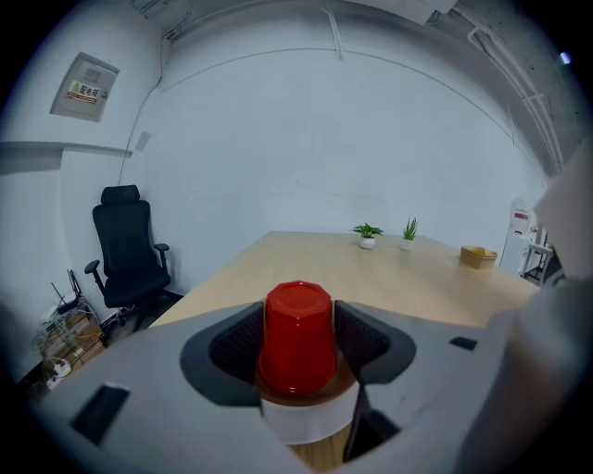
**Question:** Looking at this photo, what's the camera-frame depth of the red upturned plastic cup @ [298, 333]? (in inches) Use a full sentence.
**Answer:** In this image, the depth of the red upturned plastic cup @ [298, 333] is roughly 3.7 inches.

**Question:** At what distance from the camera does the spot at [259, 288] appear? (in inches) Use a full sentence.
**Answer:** The range from the camera to the spot at [259, 288] is 10.1 inches.

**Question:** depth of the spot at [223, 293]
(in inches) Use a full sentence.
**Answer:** In this image, the depth of the spot at [223, 293] is roughly 9.1 inches.

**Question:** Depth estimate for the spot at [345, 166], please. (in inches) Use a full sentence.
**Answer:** The image puts the spot at [345, 166] at a depth of 28.8 inches.

